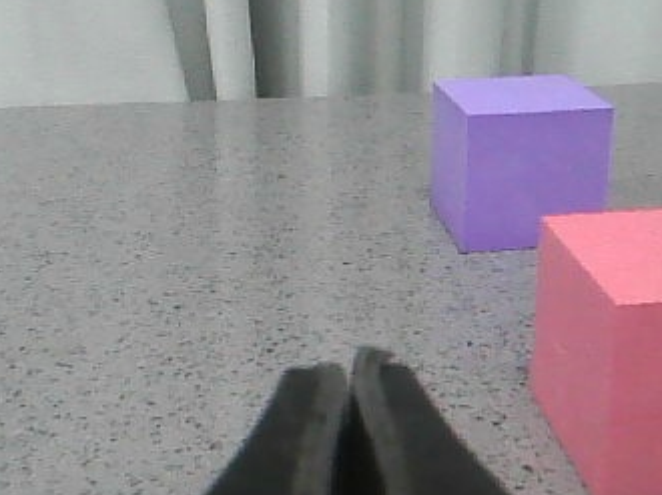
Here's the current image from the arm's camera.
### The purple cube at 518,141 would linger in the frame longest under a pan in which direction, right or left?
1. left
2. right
2

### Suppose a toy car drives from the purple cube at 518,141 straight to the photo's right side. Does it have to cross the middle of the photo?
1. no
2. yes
1

